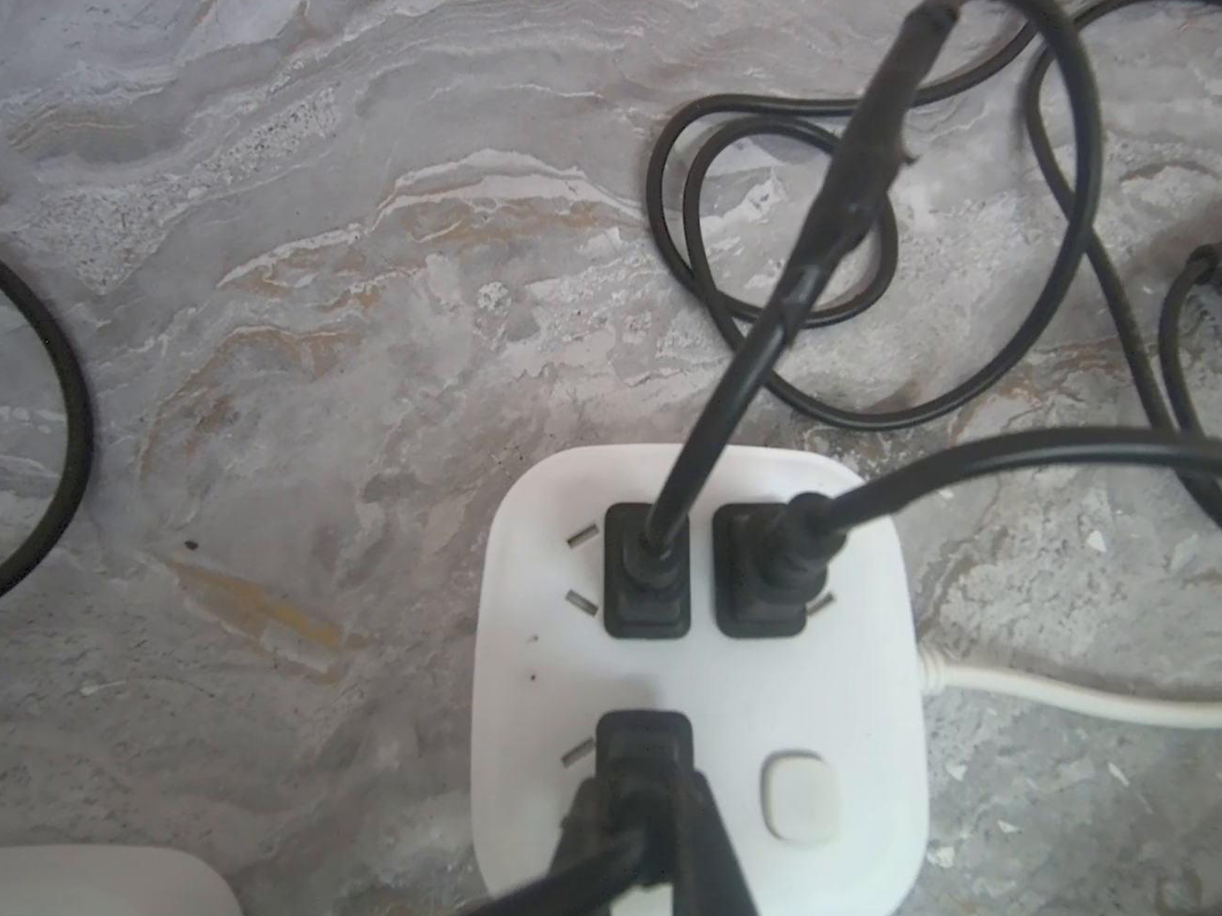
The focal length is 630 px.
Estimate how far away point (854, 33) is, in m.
0.217
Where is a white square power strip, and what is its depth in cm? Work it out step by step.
Position in the image: (804, 708)
Edges: (474, 689), (921, 700)
Span in the image = √((921 − 474)² + (700 − 689)²) = 447 px
Real span ≈ 9.4 cm
Depth = focal length × real span ÷ span in the image = 630 × 9.4 ÷ 447 = 13.2 cm
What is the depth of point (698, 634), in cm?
12.7
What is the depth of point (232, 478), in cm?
16.1
